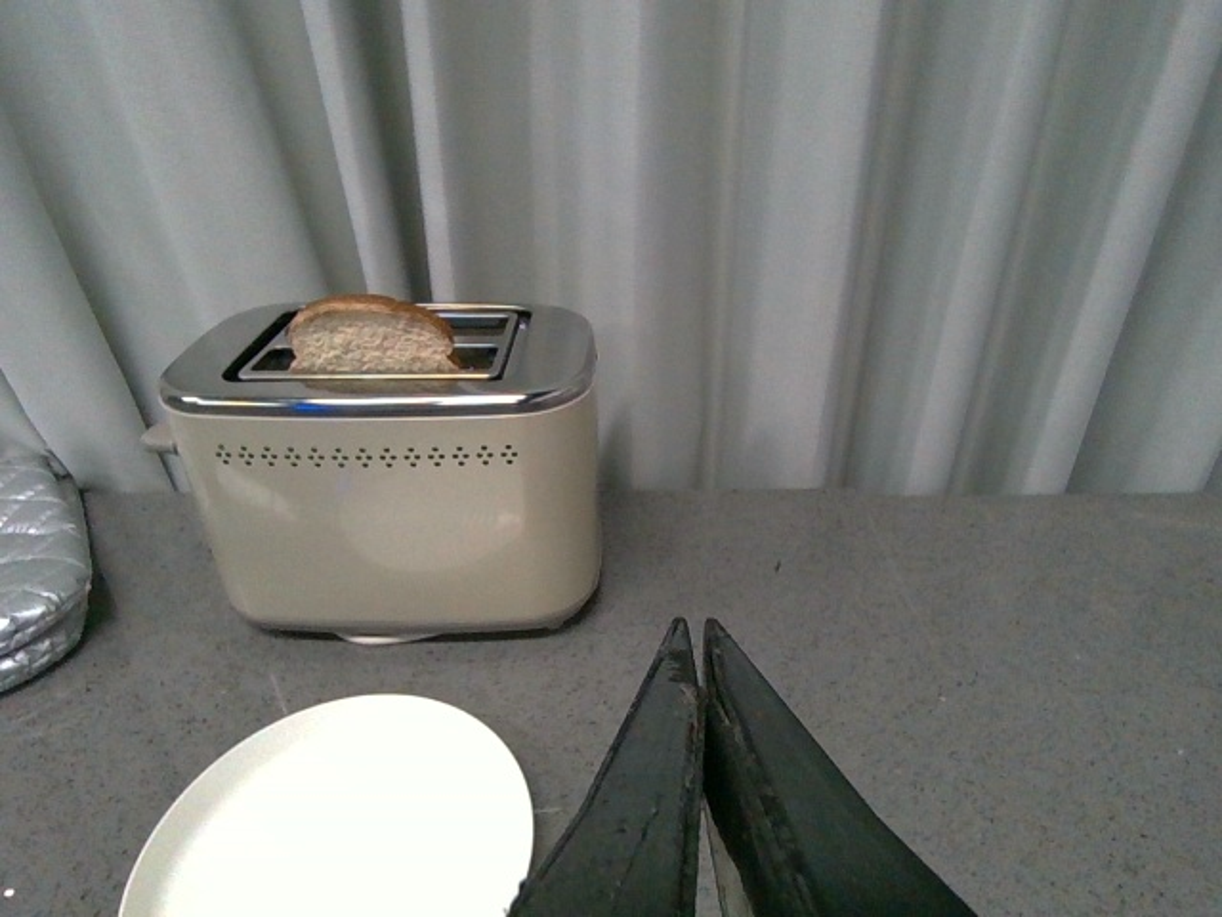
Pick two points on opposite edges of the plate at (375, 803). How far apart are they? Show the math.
Physical size ~ 18.0 cm
Edges: (172, 806), (531, 806)
Apparent size = 531 - 172 = 359 px
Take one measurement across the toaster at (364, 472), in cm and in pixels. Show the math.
Physical size ~ 24.0 cm
Edges: (186, 472), (596, 472)
Apparent size = 596 - 186 = 410 px
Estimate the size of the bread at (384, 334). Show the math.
Physical size ~ 9.1 cm
Edges: (287, 334), (451, 334)
Apparent size = 451 - 287 = 164 px
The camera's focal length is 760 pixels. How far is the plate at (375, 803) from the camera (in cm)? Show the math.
Distance = focal length * physical size / apparent size = 760 * 18.0 / 359 = 38.1 cm
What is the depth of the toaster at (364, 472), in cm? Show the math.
Distance = focal length * physical size / apparent size = 760 * 24.0 / 410 = 44.5 cm
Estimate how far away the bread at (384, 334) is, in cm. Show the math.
Distance = focal length * physical size / apparent size = 760 * 9.1 / 164 = 42.2 cm
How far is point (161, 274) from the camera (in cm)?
59.7
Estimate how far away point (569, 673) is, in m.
0.48
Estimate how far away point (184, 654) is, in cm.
50.0
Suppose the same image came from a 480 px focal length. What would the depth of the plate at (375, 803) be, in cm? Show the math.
Distance = focal length * physical size / apparent size = 480 * 18.0 / 359 = 24.1 cm
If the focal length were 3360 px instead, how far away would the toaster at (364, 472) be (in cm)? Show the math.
Distance = focal length * physical size / apparent size = 3360 * 24.0 / 410 = 196.7 cm
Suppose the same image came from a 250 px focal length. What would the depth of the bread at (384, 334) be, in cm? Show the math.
Distance = focal length * physical size / apparent size = 250 * 9.1 / 164 = 13.9 cm
